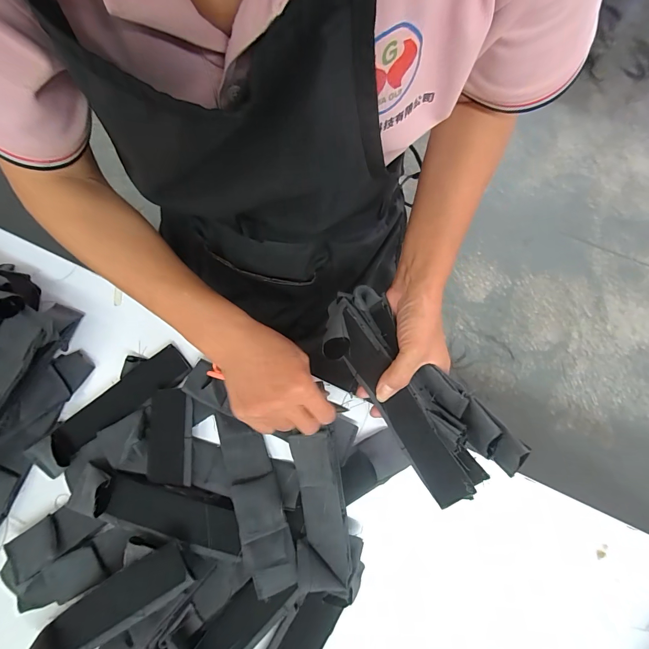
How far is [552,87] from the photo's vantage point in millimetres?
248

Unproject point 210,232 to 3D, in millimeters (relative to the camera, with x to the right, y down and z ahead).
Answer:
(-145, -117, 441)

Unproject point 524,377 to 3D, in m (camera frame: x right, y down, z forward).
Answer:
(0.678, 0.179, 1.173)

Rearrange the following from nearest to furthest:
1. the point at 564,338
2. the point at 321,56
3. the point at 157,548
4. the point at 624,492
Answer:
the point at 321,56, the point at 157,548, the point at 624,492, the point at 564,338

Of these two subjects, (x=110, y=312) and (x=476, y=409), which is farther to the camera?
(x=110, y=312)

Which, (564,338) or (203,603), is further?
(564,338)

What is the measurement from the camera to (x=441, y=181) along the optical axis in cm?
31.4

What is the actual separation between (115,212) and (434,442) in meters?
0.325

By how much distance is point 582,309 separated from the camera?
1.220 metres

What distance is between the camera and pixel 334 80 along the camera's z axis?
170mm

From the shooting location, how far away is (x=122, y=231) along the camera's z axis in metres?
0.284

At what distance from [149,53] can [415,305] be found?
24.5 cm

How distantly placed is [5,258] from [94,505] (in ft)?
1.108

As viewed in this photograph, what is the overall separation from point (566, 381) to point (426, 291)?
1.161 metres

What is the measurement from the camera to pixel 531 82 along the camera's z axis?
0.239 metres

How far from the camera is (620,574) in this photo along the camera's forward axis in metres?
0.366

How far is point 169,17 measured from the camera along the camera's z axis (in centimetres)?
16.1

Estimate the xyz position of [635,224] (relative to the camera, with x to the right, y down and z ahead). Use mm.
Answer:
(1161, -373, 1293)

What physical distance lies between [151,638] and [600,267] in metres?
1.592

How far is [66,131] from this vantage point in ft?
0.794

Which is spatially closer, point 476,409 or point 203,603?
point 476,409

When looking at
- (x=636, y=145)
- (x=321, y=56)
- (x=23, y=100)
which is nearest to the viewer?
(x=321, y=56)

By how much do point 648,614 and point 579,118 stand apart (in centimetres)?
172.6
